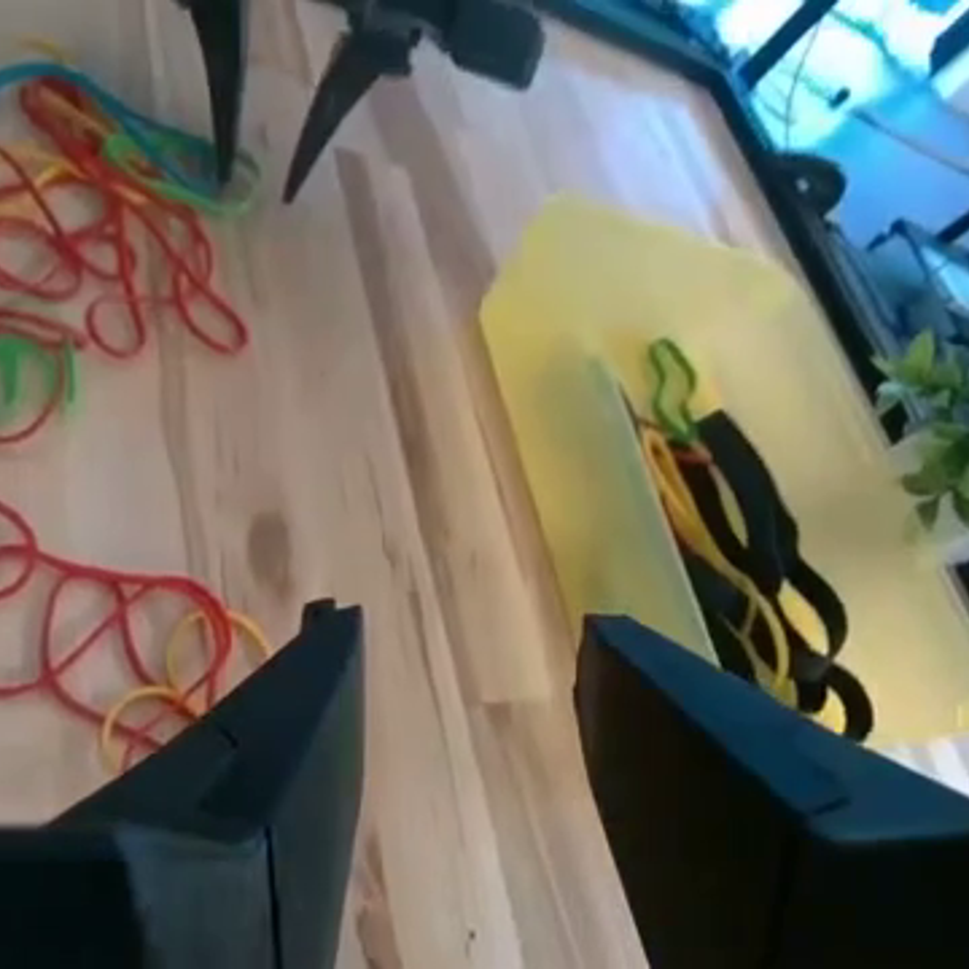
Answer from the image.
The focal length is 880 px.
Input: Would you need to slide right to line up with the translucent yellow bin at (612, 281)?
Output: Yes.
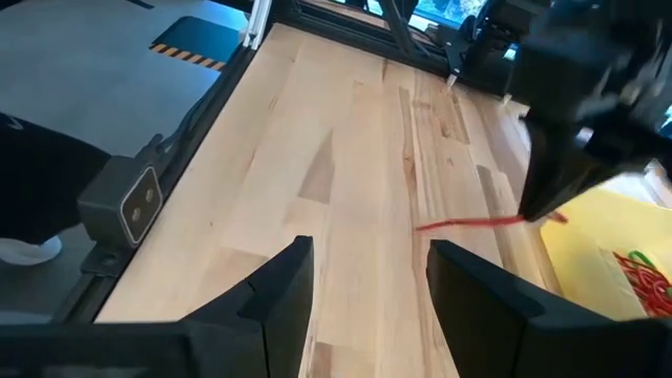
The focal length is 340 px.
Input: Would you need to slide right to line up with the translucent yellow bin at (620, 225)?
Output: Yes.
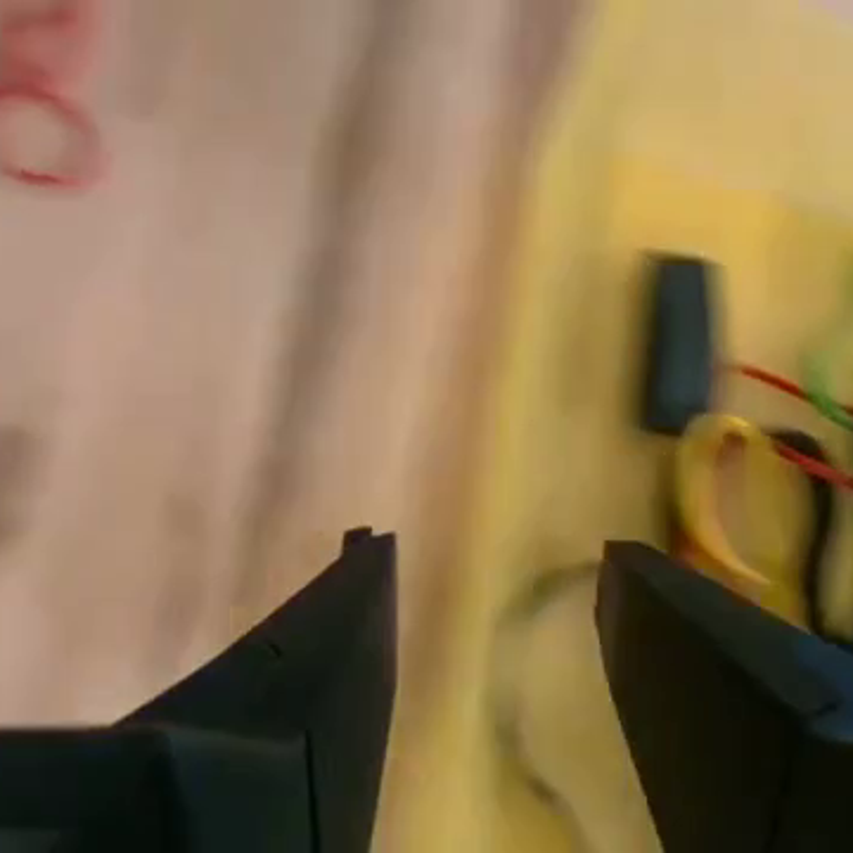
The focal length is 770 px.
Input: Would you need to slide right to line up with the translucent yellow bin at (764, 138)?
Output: Yes.
